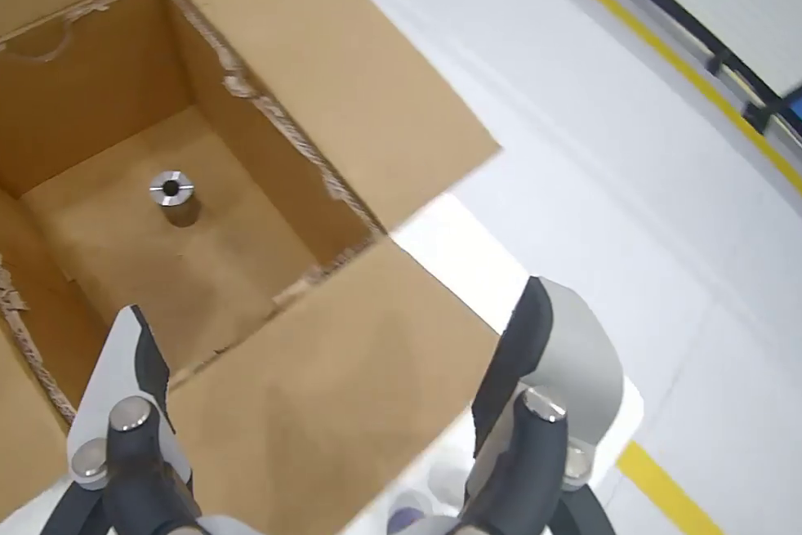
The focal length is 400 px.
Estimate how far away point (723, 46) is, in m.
1.601
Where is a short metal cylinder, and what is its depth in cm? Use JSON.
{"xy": [171, 190], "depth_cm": 40.2}
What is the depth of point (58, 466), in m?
0.217
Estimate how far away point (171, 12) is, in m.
0.357
